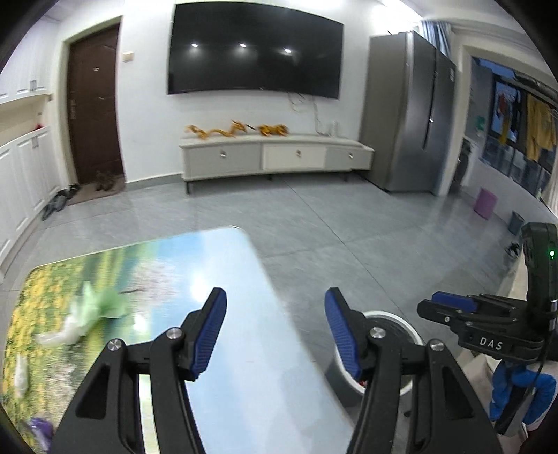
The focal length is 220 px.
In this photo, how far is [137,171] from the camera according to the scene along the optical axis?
155.4 centimetres

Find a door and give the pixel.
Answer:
(94, 105)

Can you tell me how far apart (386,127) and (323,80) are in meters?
0.75

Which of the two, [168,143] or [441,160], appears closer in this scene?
[168,143]

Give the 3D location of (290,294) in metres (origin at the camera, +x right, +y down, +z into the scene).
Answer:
(0.061, 0.243, 0.862)

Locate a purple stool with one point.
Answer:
[485,202]

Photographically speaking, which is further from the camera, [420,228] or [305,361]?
[420,228]

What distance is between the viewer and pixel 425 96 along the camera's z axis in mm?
1313

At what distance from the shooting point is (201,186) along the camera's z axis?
1.69 metres

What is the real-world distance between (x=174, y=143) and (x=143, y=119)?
371mm

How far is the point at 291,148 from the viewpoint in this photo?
1.65m

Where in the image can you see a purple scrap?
[38,430]

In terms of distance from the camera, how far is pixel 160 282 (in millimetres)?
295

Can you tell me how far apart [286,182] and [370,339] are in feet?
6.11

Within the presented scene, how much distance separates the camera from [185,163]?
1416mm

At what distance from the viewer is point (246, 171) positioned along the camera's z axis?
1638mm

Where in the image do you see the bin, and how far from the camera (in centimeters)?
(401, 322), 46.6 centimeters

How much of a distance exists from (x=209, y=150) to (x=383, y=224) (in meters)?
1.38

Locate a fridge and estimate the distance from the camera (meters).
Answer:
(408, 111), 1.382 meters

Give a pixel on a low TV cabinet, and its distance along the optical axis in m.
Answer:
(275,154), 1.638 m

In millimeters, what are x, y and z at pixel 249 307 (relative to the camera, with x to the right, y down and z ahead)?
(-36, 98, 277)

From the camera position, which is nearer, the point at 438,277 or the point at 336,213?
the point at 438,277

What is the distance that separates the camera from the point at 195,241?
1.247 ft
